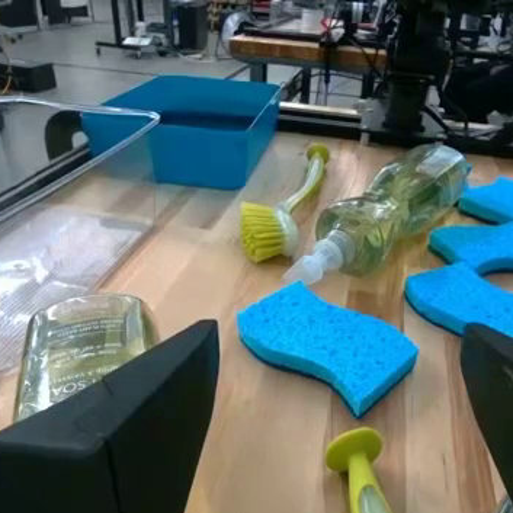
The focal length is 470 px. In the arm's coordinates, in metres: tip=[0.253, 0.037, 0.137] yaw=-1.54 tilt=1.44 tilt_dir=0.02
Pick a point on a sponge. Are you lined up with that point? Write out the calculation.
Sponge: pixel (326, 337)
Spot straight below the gripper: below the picture
Gap right in the picture ≈ 0.009 m
Gap up in the picture ≈ 0.157 m
Picture right, in the arm's axes = (cos(yaw), sin(yaw)) = (cos(-1.54), sin(-1.54)) = (0.031, -1.000)
Picture up, in the arm's axes = (-sin(yaw), cos(yaw)) = (1.000, 0.031)
Move = gap right * picture right + gap up * picture up = 0.009 * (0.031, -1.000) + 0.157 * (1.000, 0.031) = (0.157, -0.004) m
Target = tip + move = (0.253, 0.037) + (0.157, -0.004) = (0.410, 0.033) m
Distance to move = sqrt(0.157^2 + (-0.004)^2) = 0.157 m
Lined up (within 0.02 m)? 0.157 >= 0.02, so no
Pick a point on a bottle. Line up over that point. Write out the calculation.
Bottle: pixel (77, 349)
Spot straight below the gripper: below the picture
Gap right in the picture ≈ -0.108 m
Gap up in the picture ≈ 0.078 m
Picture right, in the arm's axes = (cos(yaw), sin(yaw)) = (cos(-1.54), sin(-1.54)) = (0.031, -1.000)
Picture up, in the arm's axes = (-sin(yaw), cos(yaw)) = (1.000, 0.031)
Move = gap right * picture right + gap up * picture up = -0.108 * (0.031, -1.000) + 0.078 * (1.000, 0.031) = (0.075, 0.110) m
Target = tip + move = (0.253, 0.037) + (0.075, 0.110) = (0.328, 0.147) m
Distance to move = sqrt(0.075^2 + 0.110^2) = 0.133 m
Lined up before moving (within 0.02 m)? 0.133 >= 0.02, so no
